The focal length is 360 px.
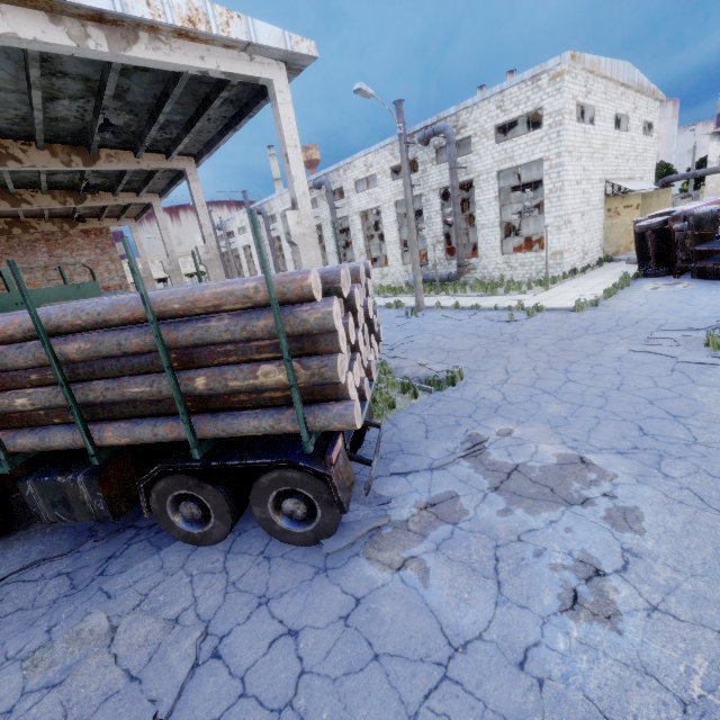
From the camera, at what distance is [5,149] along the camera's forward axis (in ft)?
33.8

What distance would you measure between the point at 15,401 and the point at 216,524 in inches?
120

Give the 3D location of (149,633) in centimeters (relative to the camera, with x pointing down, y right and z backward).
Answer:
(310, -239, -407)

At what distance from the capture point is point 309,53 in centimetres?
803

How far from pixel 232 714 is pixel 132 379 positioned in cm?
352

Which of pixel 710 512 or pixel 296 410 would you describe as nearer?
pixel 296 410

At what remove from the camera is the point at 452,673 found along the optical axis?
10.7 feet

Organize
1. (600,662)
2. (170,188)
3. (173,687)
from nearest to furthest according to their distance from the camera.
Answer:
(600,662) < (173,687) < (170,188)

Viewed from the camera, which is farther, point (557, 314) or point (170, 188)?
point (170, 188)

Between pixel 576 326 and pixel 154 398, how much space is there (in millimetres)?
12887

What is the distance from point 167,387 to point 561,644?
4.78 meters

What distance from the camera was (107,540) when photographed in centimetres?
577

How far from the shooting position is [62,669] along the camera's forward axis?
3875mm

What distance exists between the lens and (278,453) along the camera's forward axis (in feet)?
15.2

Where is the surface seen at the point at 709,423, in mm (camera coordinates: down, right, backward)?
(1076, 5913, -6094)

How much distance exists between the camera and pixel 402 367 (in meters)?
11.4

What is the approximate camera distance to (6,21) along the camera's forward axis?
5.34m

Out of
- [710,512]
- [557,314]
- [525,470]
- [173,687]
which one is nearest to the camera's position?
[173,687]

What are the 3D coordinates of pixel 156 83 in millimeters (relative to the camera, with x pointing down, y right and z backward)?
(-6503, -4781, -8477)

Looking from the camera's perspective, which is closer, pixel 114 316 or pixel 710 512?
pixel 114 316

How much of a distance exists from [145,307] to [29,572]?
485 centimetres

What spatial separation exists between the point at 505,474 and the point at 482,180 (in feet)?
75.6

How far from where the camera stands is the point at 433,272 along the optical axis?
94.1 feet
